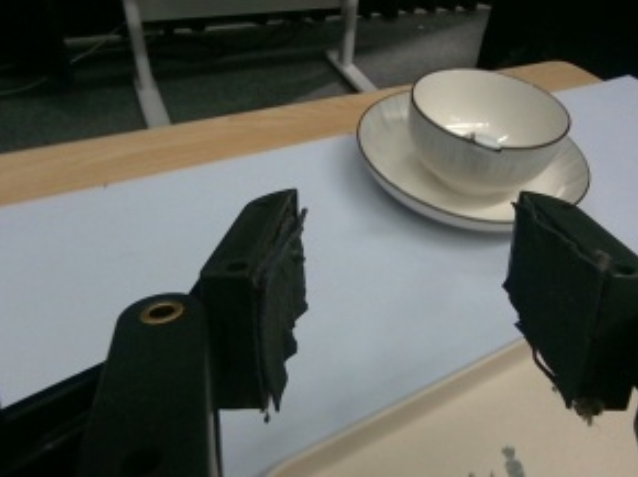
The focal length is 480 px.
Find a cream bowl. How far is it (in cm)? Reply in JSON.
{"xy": [487, 121], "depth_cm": 38.8}
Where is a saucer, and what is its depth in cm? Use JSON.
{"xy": [392, 152], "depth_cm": 38.9}
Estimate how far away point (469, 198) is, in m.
0.351
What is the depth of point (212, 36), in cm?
205.3
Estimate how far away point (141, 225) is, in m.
0.313
